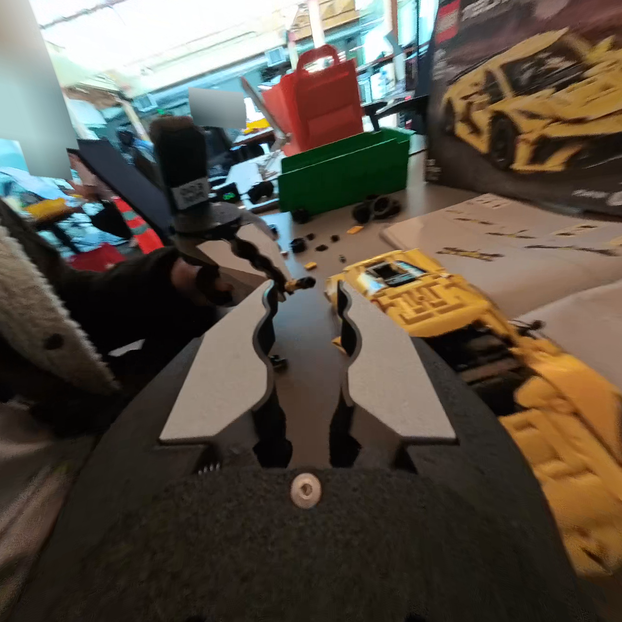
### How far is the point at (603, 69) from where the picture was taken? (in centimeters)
27.7

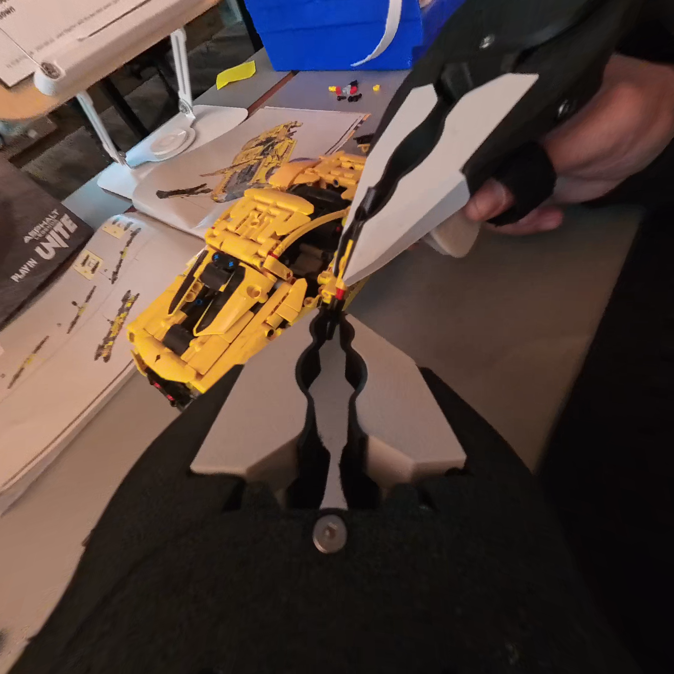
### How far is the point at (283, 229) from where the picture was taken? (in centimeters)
18.5

